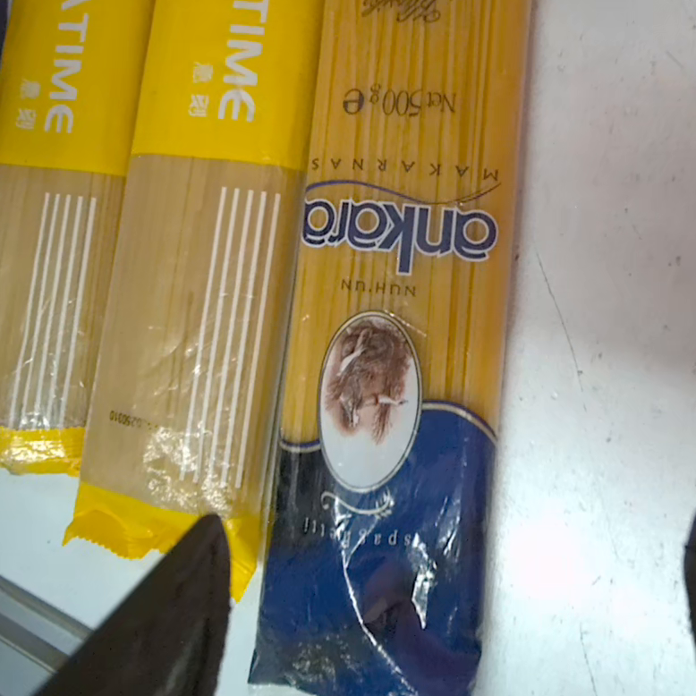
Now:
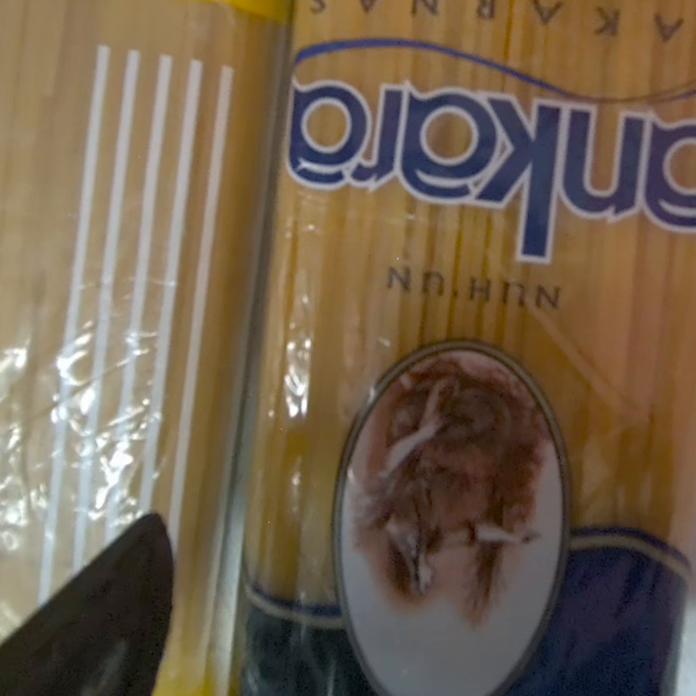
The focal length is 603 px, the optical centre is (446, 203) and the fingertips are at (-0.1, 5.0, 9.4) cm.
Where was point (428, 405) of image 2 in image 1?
[358, 341]
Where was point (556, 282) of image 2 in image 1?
[414, 284]
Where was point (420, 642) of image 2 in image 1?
[353, 451]
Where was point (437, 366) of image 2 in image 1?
[362, 323]
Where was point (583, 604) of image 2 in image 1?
[431, 435]
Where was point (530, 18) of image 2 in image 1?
[401, 169]
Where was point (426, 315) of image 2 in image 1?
[358, 301]
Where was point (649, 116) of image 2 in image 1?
[455, 209]
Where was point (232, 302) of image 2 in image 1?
[277, 304]
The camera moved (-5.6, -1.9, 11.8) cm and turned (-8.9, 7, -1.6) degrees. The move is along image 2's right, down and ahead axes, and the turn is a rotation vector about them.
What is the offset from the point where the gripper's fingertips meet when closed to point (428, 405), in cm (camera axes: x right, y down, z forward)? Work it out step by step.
In image 1: (358, 341)
Lens distortion: small
Corrected for the turn = (358, 341) rotated by (8.9, -7, 1.6) degrees = (281, 244)
Shift in y = 244 − 405 = -161 px
Pixels from centre = 244 − 203 = 41 px
Depth = (focal length × move down − pixels from centre × move ahead) ÷ shift = (603 × (-1.9) − 41 × 11.8) ÷ (-161) = (-1145.7 − 483.8) ÷ (-161) = -1629.5 ÷ (-161) = 10.1 cm
Right of the camera ≈ -0.3 cm
Down from the camera ≈ 3.2 cm
Offset = (right, down, depth) − fingertips = (-0.3, 3.2, 10.1) − (-0.1, 5.0, 9.4) = (-0.2, -1.8, 0.7) cm
Between the fingers? maybe
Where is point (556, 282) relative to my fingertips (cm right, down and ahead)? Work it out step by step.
In image 1: (414, 284)
Lens distortion: small
Corrected for the turn = (414, 284) rotated by (8.9, -7, 1.6) degrees = (339, 188)
Shift in x = 339 − 556 = -217 px
Pixels from centre = 339 − 446 = -107 px
Depth = (focal length × move right − pixels from centre × move ahead) ÷ shift = (603 × (-5.6) − (-107) × 11.8) ÷ (-217) = (-3376.8 − (-1262.6)) ÷ (-217) = -2114.2 ÷ (-217) = 9.7 cm
Right of the camera = (x − centre x) × depth ÷ focal length = (556 − 446) × 9.7 ÷ 603 = 1.8 cm
Down from the camera = (y − centre y) × depth ÷ focal length = (282 − 203) × 9.7 ÷ 603 = 1.3 cm
Offset = (right, down, depth) − fingertips = (1.8, 1.3, 9.7) − (-0.1, 5.0, 9.4) = (1.9, -3.7, 0.3) cm
Between the fingers? no
